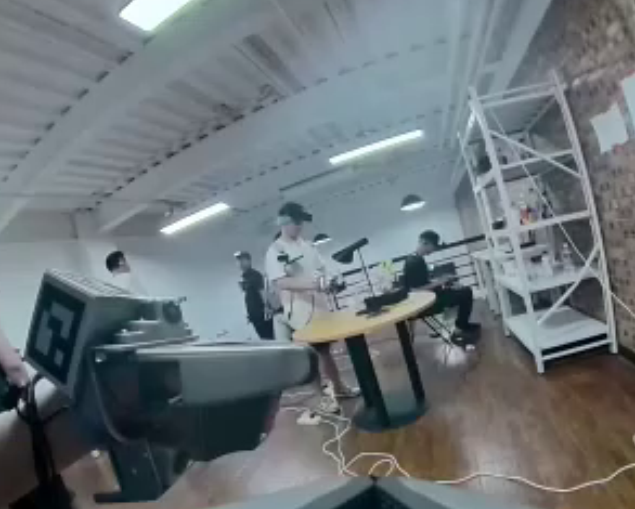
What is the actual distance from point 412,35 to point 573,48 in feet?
5.197

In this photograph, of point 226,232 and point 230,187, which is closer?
point 230,187

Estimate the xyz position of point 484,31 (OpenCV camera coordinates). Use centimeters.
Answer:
(115.2, -172.2, 205.2)

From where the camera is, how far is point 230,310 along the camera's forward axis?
17.003ft

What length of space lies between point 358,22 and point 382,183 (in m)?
2.460

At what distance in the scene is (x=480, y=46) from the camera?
2.254 metres

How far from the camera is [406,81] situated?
117.41 inches

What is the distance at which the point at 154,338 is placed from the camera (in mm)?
213

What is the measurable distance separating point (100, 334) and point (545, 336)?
8.223 ft

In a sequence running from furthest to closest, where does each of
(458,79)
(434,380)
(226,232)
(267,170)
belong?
(226,232)
(267,170)
(458,79)
(434,380)

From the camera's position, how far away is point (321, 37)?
2.514 metres

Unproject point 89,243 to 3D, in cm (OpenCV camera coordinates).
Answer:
(-311.9, -22.9, 420.5)

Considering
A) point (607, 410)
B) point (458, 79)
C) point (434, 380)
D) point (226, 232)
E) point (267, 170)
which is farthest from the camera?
point (226, 232)

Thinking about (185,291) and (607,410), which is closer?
(607,410)

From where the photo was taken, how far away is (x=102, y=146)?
3.008 metres

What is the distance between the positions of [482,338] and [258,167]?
11.746ft

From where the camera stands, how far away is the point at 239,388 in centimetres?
17.4

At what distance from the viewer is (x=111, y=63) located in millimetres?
2088

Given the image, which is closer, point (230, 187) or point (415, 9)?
point (415, 9)

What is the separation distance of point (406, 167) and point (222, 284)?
10.929ft

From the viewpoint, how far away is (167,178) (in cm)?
389.7

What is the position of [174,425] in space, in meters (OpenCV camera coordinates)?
(-0.095, 0.105, 0.187)

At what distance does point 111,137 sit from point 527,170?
3.568 meters
